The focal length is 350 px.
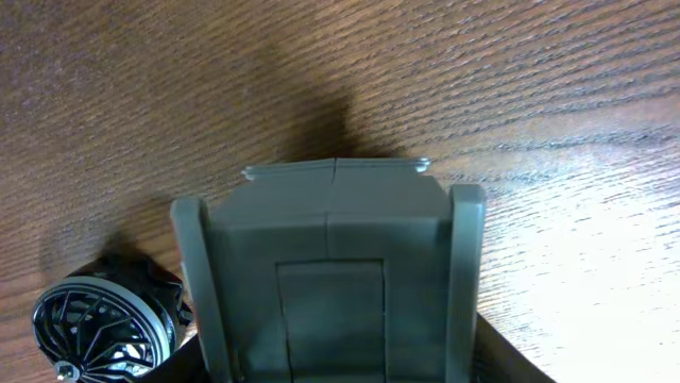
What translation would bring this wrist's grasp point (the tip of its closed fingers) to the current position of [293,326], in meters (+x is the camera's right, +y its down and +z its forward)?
(-0.008, -0.008, -0.028)

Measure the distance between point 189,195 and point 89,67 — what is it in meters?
0.054

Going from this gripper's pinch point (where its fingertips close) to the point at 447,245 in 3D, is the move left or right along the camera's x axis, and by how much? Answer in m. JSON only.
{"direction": "right", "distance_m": 0.020}

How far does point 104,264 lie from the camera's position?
13.1 cm

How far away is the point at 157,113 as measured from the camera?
0.119 meters

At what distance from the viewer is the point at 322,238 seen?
2.39 inches

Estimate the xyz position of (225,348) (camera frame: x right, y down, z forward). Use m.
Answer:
(-0.021, 0.030, 0.065)

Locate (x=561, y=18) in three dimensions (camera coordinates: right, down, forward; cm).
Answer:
(6.4, -4.9, 9.7)

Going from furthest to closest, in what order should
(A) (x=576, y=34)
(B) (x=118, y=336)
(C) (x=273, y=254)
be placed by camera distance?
(B) (x=118, y=336)
(A) (x=576, y=34)
(C) (x=273, y=254)

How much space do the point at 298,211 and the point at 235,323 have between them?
0.025 m

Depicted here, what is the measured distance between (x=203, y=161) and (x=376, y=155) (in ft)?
0.201

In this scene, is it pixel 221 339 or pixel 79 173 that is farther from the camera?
pixel 79 173

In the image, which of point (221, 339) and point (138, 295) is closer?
point (221, 339)

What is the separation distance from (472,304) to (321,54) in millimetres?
83

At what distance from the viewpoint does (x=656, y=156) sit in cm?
10.5

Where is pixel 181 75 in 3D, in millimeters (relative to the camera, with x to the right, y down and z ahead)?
(-52, -38, 114)

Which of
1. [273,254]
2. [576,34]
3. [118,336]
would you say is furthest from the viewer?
[118,336]

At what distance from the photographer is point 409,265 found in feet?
0.203

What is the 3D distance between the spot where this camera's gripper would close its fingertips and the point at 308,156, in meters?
0.052

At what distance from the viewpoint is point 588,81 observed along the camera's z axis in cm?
10.1

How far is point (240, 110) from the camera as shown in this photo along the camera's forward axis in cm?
11.5

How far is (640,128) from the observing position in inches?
4.07

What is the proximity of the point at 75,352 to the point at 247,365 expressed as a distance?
9.0 centimetres

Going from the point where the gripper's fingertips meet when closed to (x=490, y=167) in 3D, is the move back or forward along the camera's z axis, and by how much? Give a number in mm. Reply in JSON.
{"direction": "forward", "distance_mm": 17}

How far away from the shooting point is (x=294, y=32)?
0.348ft
